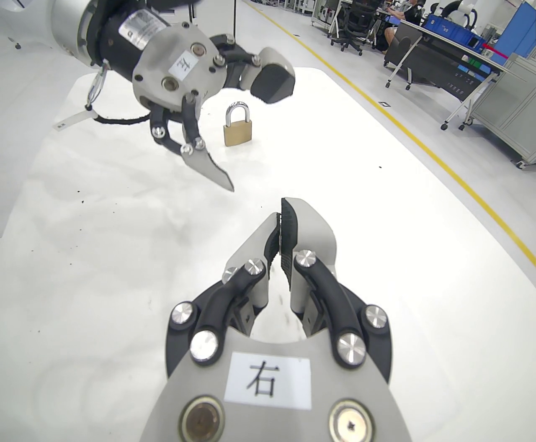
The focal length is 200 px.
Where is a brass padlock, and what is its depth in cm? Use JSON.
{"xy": [238, 127], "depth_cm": 29.0}
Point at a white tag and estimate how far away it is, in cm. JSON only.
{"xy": [71, 122], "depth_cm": 30.0}
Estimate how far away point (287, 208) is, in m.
0.109
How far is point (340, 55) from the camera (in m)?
3.375
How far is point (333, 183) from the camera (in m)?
0.272
